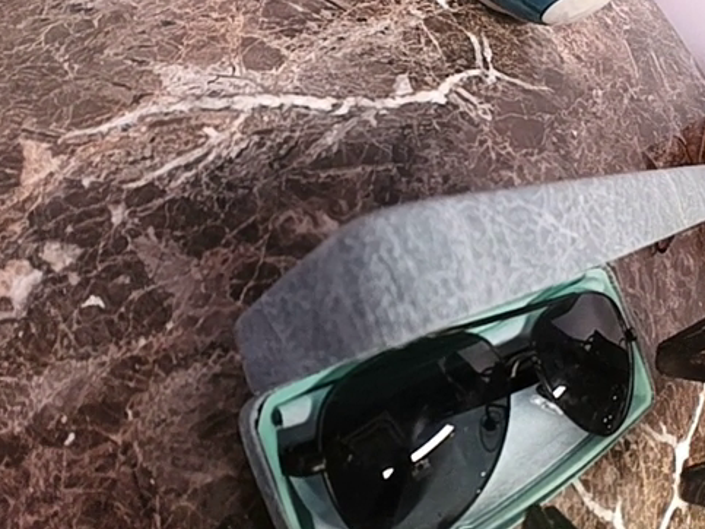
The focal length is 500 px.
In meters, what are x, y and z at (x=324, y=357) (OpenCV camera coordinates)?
(-0.004, 0.013, 0.069)

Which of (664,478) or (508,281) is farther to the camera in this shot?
(664,478)

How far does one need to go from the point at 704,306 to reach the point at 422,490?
0.250 m

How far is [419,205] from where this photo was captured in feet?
0.206

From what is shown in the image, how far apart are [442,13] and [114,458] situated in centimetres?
23.0

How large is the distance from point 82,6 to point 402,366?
157 millimetres

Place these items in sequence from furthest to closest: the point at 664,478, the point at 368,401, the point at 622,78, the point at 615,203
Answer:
the point at 622,78
the point at 664,478
the point at 368,401
the point at 615,203

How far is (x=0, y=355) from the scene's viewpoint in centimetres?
10.3

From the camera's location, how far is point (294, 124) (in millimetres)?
163

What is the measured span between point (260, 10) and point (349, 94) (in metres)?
0.048

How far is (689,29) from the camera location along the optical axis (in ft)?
1.528

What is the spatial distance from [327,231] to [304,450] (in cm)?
6.9

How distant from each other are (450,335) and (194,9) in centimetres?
14.3

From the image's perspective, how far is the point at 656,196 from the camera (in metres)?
0.098

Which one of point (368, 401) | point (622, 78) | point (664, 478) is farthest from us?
point (622, 78)

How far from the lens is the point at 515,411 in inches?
6.28

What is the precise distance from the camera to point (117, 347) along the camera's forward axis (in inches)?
4.66

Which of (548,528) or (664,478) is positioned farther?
(664,478)

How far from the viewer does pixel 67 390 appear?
0.109 metres

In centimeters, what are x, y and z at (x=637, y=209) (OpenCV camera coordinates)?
(5.8, -1.1, 9.0)

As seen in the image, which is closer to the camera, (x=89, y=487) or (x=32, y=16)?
(x=89, y=487)

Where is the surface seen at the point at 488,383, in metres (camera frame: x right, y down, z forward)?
(0.038, 0.033, 0.134)

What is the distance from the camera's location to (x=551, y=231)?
0.239 feet
